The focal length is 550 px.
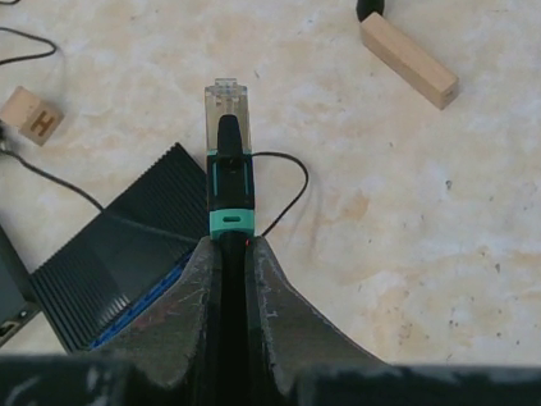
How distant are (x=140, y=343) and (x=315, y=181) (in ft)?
0.962

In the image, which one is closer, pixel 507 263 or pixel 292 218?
pixel 507 263

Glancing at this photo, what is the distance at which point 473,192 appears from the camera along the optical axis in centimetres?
33.8

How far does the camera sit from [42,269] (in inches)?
14.45

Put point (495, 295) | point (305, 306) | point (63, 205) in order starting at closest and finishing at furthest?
1. point (305, 306)
2. point (495, 295)
3. point (63, 205)

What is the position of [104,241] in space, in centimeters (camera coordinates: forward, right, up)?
(36.1, -10.9, -2.5)

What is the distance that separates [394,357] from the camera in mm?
322

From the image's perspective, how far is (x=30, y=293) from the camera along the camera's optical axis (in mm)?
378

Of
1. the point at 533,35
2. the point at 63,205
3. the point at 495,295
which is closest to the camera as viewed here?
the point at 495,295

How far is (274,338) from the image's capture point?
0.082 metres

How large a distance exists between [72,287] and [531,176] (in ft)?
0.962

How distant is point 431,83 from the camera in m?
0.341

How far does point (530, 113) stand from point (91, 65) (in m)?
0.330

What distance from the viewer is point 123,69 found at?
1.431 feet

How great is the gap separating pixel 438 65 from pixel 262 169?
131mm

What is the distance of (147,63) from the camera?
1.417 ft

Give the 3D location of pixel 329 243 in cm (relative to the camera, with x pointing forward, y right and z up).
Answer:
(35.1, 3.7, -2.5)

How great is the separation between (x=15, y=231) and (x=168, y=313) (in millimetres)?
366

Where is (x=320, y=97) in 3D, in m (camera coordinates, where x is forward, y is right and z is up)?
(0.384, 0.035, 0.073)

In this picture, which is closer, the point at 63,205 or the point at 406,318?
the point at 406,318

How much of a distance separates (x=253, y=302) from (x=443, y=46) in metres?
0.324

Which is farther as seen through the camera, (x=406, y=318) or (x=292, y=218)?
(x=292, y=218)

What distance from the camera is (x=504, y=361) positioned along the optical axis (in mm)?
308
